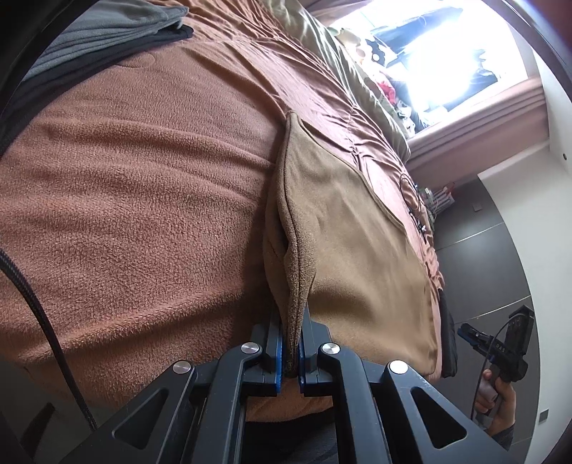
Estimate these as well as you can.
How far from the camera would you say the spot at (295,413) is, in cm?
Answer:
It's roughly 12.0cm from the lens.
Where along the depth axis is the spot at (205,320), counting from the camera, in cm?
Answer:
It's roughly 11.4cm from the lens.
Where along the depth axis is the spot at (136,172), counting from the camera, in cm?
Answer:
Around 10.8cm.
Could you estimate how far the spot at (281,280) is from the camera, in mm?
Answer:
Roughly 120mm.
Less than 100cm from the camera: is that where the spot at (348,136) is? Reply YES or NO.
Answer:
YES.
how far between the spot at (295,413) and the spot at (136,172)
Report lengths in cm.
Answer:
The distance is about 19.0cm.
